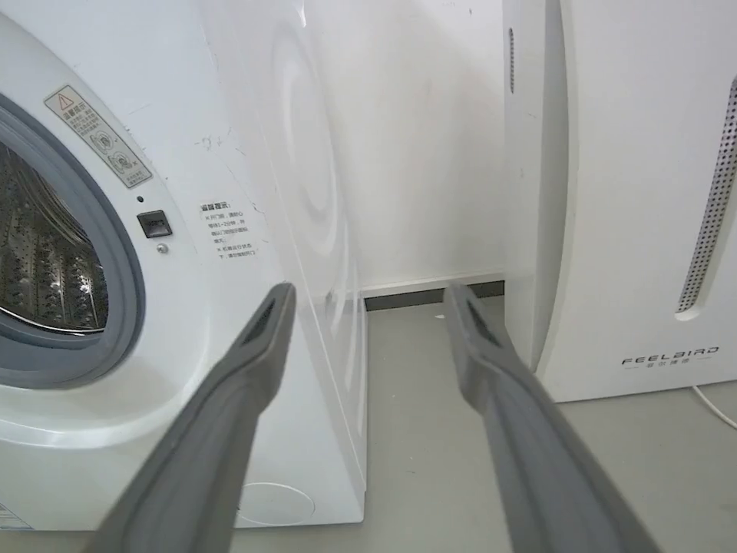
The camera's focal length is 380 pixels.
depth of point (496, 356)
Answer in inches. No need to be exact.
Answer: 3 in from the camera.
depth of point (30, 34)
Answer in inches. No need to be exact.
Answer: 9 in from the camera.
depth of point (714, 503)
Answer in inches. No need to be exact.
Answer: 19 in from the camera.
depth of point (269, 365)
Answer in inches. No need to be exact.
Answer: 3 in from the camera.
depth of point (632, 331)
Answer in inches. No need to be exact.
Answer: 21 in from the camera.
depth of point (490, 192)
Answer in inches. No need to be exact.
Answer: 31 in from the camera.
